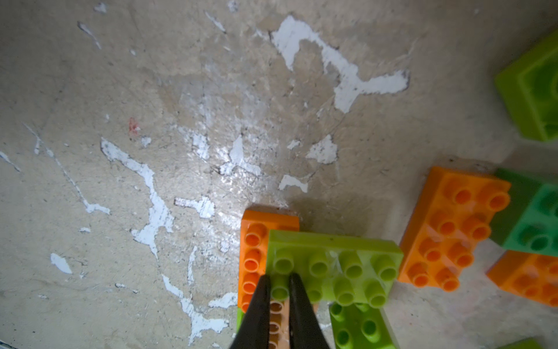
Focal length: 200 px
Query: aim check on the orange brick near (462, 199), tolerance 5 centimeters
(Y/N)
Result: N.
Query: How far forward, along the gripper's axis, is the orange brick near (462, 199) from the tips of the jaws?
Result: 15 millimeters.
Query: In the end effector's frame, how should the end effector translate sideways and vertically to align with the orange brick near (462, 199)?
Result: Right 86 millimeters, up 37 millimeters.
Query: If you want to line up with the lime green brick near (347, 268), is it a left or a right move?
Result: Right.
